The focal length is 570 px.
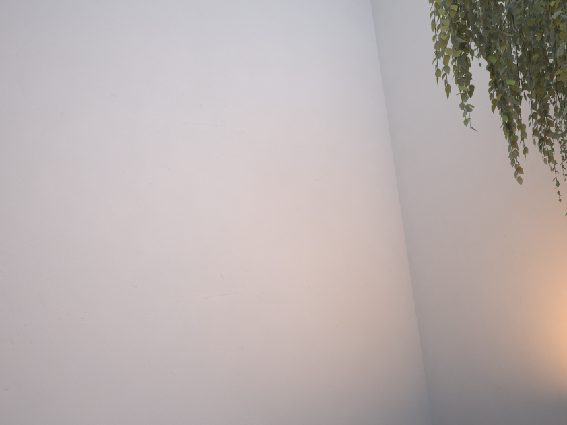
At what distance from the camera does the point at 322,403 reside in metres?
3.16

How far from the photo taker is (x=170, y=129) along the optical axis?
10.1 ft

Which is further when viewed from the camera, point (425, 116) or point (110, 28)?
point (425, 116)

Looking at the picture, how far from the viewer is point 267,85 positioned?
136 inches

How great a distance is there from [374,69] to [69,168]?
2.05 meters

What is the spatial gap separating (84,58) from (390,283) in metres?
2.01

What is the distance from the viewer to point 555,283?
2.81 m

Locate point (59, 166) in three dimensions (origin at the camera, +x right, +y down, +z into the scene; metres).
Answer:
(-0.89, -0.18, 2.76)

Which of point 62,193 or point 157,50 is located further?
point 157,50

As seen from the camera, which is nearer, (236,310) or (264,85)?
(236,310)

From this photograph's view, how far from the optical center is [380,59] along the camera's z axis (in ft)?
13.1

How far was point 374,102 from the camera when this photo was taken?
3.90m

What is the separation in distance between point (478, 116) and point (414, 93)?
1.88 ft

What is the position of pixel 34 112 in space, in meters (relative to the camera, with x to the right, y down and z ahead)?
(-0.98, -0.40, 2.76)

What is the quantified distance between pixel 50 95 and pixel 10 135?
0.78 ft

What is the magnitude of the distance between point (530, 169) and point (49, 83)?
2.31 m

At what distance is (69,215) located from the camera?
8.97ft

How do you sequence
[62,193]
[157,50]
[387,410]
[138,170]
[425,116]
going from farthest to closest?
[425,116] > [387,410] > [157,50] > [138,170] > [62,193]

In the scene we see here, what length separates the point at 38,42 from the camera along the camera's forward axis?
9.33ft

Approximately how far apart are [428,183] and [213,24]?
5.00 feet

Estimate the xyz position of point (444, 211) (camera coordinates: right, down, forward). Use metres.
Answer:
(0.99, -0.01, 3.50)

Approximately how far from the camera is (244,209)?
318 cm

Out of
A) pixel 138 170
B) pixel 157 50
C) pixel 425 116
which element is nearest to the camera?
pixel 138 170
